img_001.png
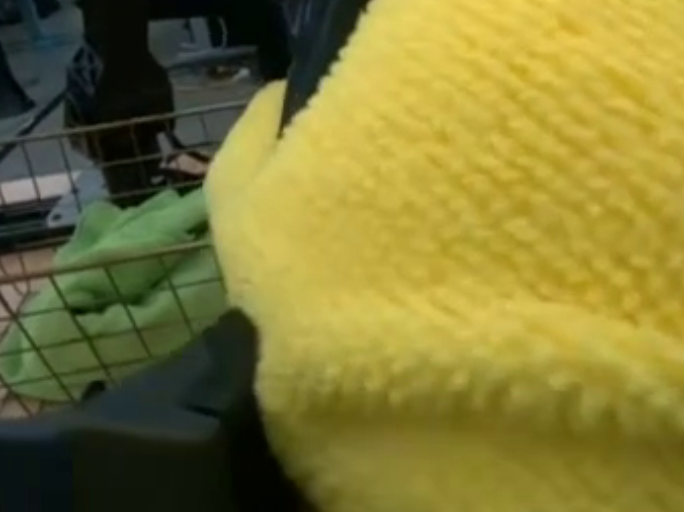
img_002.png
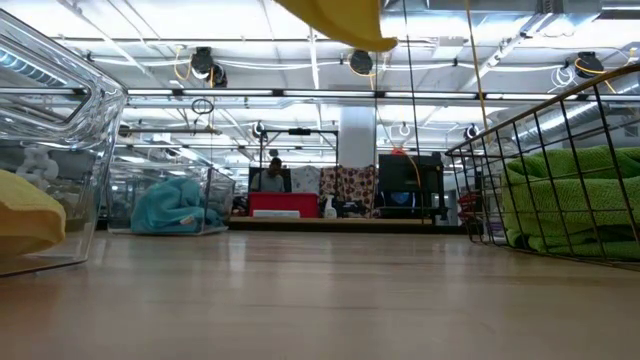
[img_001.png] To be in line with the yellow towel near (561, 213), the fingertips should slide 0.5 centimeters to the right.
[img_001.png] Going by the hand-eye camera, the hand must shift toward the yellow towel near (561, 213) up.
